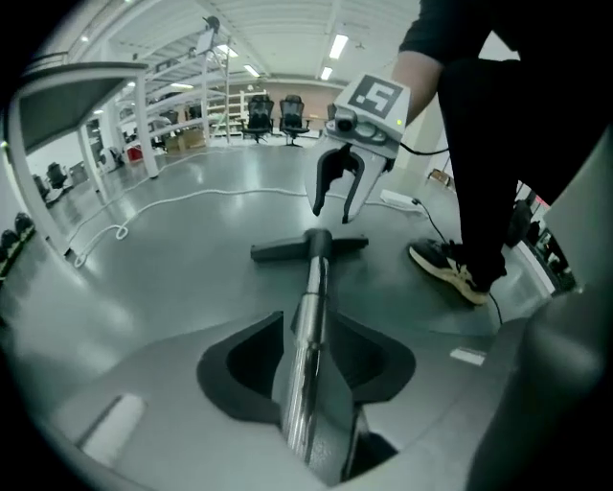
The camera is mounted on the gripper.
<question>Which is more close to camera, the surface at x=242, y=112 or the surface at x=271, y=148?
A) the surface at x=271, y=148
B) the surface at x=242, y=112</question>
<answer>A) the surface at x=271, y=148</answer>
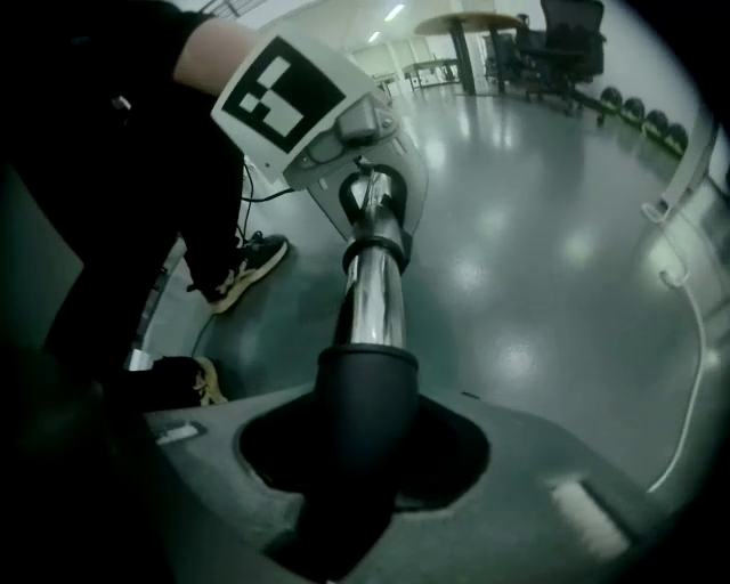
<question>Which is more close to camera, the black sleeve at x=365, y=395 or the surface at x=414, y=260?
A) the surface at x=414, y=260
B) the black sleeve at x=365, y=395</question>
<answer>B) the black sleeve at x=365, y=395</answer>
